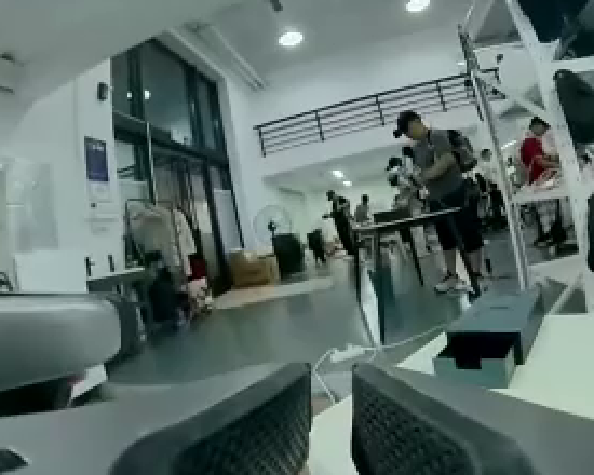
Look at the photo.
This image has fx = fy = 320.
Checking: how far is the spot at pixel (294, 340) from my camera right now?
=> around 2.55 meters
What's nearer the camera in this picture, the spot at pixel (189, 305) or the spot at pixel (582, 9)?
=> the spot at pixel (582, 9)
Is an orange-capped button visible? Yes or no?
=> no
Locate any case and estimate the distance from the camera (m).
=> (493, 324), 0.55 meters
